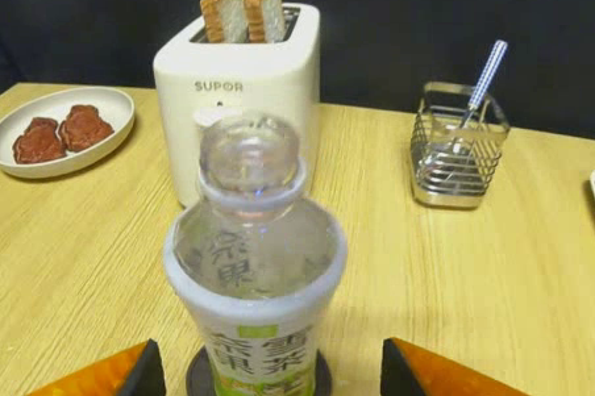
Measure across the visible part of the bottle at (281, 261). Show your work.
Physical size ≈ 5.5 cm
Edges: (183, 302), (343, 236)
Size in the image = √((343 − 183)² + (302 − 236)²) = 173 px
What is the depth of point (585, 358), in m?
0.23
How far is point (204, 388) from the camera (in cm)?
23.4
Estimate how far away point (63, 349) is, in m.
0.27
